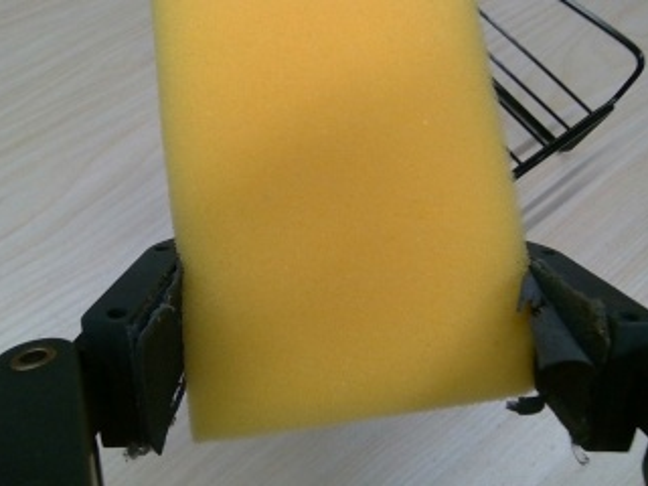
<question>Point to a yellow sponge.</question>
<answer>column 339, row 213</answer>
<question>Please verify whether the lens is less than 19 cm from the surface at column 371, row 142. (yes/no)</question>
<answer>Yes</answer>
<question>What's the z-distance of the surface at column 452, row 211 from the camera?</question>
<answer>8.7 cm</answer>
